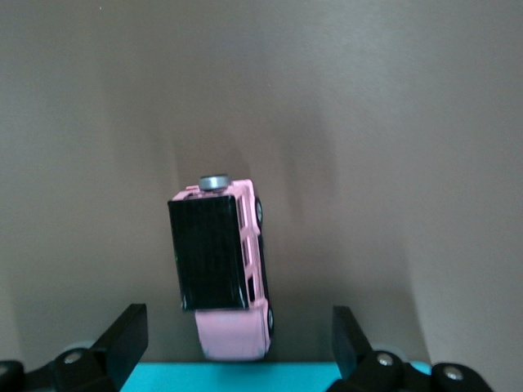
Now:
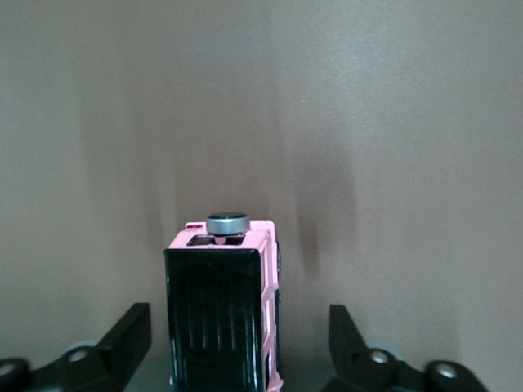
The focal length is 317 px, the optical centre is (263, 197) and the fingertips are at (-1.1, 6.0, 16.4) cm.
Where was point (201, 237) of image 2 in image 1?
[195, 193]
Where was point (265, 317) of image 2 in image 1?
[247, 248]
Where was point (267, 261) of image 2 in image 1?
[245, 207]
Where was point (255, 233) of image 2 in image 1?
[235, 187]
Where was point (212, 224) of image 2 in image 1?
[202, 182]
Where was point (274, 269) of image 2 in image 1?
[253, 215]
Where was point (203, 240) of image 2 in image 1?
[196, 195]
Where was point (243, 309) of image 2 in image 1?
[226, 239]
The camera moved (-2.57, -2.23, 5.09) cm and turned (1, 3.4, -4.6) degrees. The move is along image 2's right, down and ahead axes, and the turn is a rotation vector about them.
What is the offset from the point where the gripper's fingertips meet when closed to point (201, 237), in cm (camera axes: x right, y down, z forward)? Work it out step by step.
Same point in image 1: (195, 193)
Lens distortion: small
Corrected for the turn = (195, 193) rotated by (-1, -3.4, 4.6) degrees = (175, 192)
Shift in y = 192 - 237 = -45 px
Pixels from centre = 192 - 197 = -5 px
Depth = (focal length · move down - pixels from centre · move ahead) / shift = (317 · (-2.23) - (-5) · 5.09) / (-45) = (-706.91 - (-25.45)) / (-45) = -681.46 / (-45) = 15.1 cm
Right of the camera = (x - centre x) · depth / focal length = (201 - 263) · 15.1 / 317 = -3.0 cm
Down from the camera = (y - centre y) · depth / focal length = (237 - 197) · 15.1 / 317 = 1.9 cm
From the fingertips = (right, down, depth) - fingertips = (-3.0, 1.9, 15.1) - (-1.1, 6.0, 16.4) = (-1.9, -4.1, -1.3) cm
Between the fingers? no
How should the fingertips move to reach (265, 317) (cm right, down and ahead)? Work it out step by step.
Same point in image 1: (247, 248)
Lens distortion: small
Corrected for the turn = (247, 248) rotated by (-1, -3.4, 4.6) degrees = (224, 252)
Shift in y = 252 - 317 = -65 px
Pixels from centre = 252 - 197 = 55 px
Depth = (focal length · move down - pixels from centre · move ahead) / shift = (317 · (-2.23) - 55 · 5.09) / (-65) = (-706.91 - 279.95) / (-65) = -986.86 / (-65) = 15.2 cm
Right of the camera = (x - centre x) · depth / focal length = (265 - 263) · 15.2 / 317 = 0.1 cm
Down from the camera = (y - centre y) · depth / focal length = (317 - 197) · 15.2 / 317 = 5.8 cm
From the fingertips = (right, down, depth) - fingertips = (0.1, 5.8, 15.2) - (-1.1, 6.0, 16.4) = (1.2, -0.2, -1.2) cm
Between the fingers? yes
